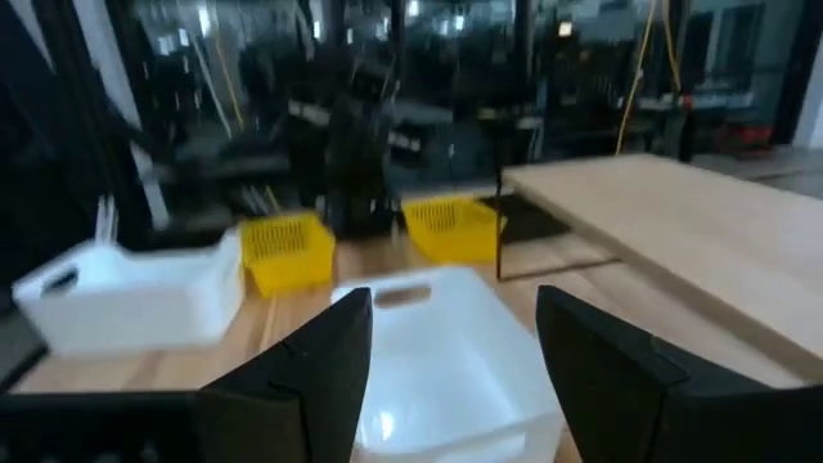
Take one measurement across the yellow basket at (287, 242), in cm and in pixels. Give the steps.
Actual size: about 11.3 cm
Edges: (243, 260), (333, 247)
Size in the image = sqrt((333 - 243)^2 + (260 - 247)^2) = 91 px
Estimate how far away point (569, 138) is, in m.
2.583
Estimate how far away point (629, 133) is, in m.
2.723
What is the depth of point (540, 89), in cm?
253.3
